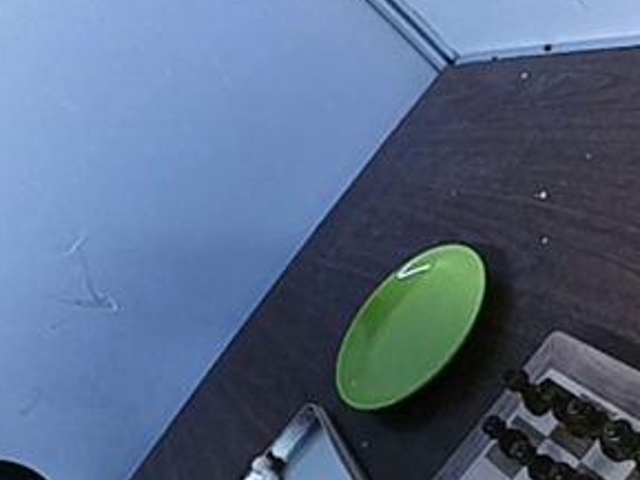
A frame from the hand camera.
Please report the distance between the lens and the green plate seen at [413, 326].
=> about 58.6 cm
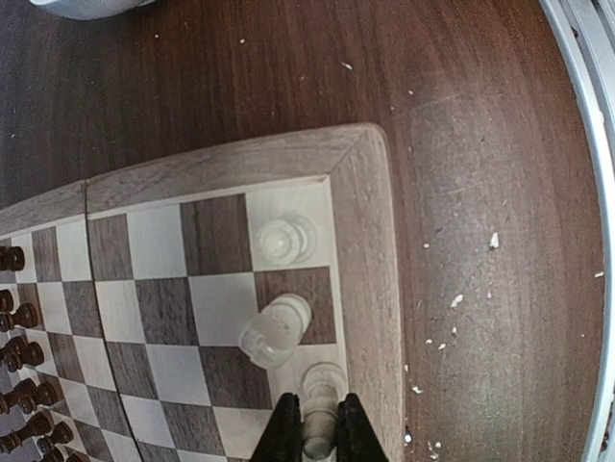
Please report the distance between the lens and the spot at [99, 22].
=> about 15.9 cm
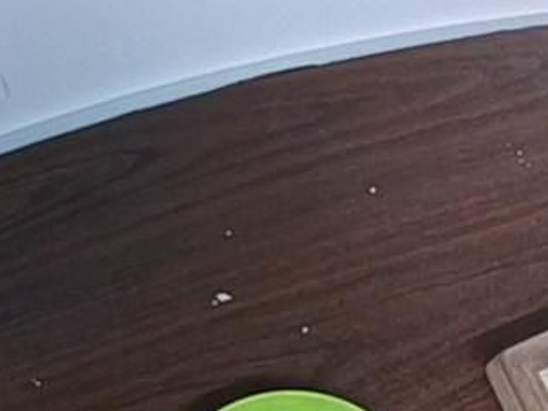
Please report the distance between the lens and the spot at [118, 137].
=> about 43.6 cm
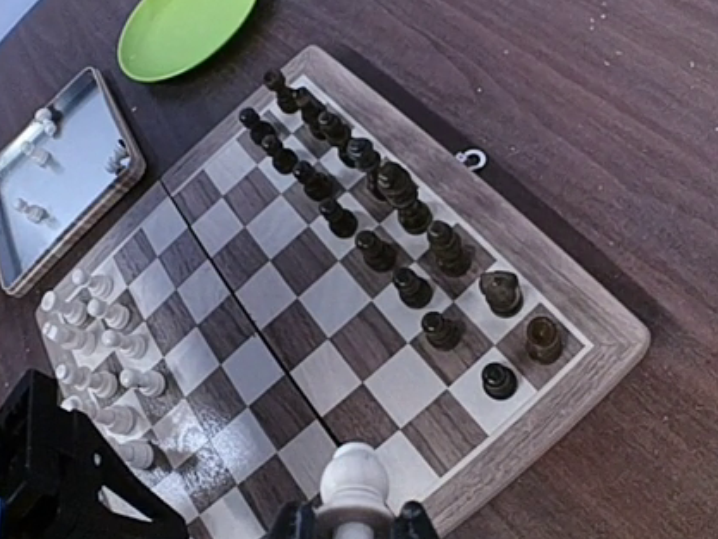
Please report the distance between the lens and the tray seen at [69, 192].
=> about 45.7 cm
